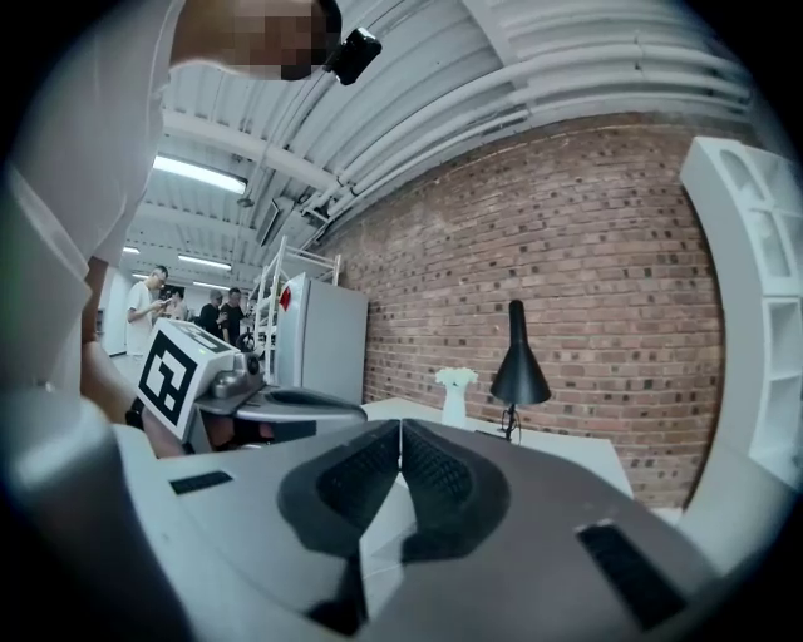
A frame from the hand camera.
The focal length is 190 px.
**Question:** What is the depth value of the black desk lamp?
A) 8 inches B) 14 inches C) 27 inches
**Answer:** B

